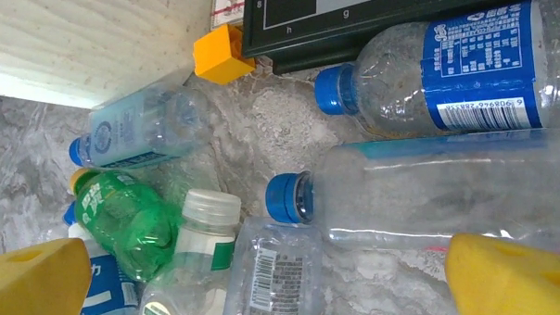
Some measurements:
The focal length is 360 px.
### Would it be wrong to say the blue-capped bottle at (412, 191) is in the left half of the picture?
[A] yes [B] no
A

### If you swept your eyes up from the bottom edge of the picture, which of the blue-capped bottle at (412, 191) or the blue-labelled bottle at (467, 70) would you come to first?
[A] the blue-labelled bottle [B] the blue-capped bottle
B

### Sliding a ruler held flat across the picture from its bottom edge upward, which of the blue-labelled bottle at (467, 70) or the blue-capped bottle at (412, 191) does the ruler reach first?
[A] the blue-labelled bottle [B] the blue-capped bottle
B

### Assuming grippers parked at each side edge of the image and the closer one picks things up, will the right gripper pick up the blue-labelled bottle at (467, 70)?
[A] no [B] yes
B

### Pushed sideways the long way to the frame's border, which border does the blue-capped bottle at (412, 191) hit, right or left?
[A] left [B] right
A

